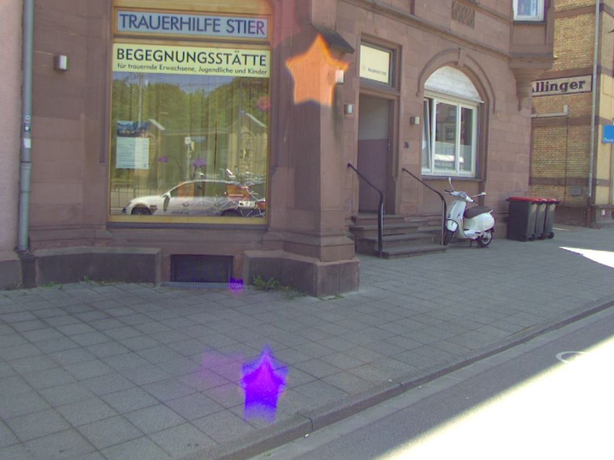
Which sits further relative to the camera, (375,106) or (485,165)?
(485,165)

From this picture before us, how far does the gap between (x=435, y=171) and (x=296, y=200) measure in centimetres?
678

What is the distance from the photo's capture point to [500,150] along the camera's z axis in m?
14.7

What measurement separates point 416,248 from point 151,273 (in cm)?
526

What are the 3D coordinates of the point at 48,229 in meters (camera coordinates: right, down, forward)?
(-3.08, 0.00, 6.43)

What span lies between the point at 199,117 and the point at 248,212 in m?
1.45

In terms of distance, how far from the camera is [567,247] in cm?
1341

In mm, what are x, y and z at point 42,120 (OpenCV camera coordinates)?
(-3110, -1233, 6250)

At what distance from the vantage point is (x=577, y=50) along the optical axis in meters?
20.8

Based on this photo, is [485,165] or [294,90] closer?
[294,90]

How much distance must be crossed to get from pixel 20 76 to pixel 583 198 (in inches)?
779

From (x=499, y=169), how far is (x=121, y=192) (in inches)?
410

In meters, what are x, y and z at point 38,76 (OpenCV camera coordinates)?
(-3.13, -1.72, 6.19)

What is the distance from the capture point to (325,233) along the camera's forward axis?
6.91m

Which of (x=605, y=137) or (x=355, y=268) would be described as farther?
(x=605, y=137)

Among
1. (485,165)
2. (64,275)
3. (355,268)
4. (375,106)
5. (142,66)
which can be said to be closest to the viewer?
(64,275)

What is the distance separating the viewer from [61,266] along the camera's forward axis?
6.36 meters

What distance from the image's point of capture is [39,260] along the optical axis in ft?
20.3

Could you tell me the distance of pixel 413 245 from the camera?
10696mm

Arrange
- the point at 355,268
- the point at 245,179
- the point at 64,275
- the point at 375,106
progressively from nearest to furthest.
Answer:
1. the point at 64,275
2. the point at 245,179
3. the point at 355,268
4. the point at 375,106

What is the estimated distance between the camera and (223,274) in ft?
23.8

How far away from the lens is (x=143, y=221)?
7176 mm

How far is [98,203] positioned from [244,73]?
2.47 metres
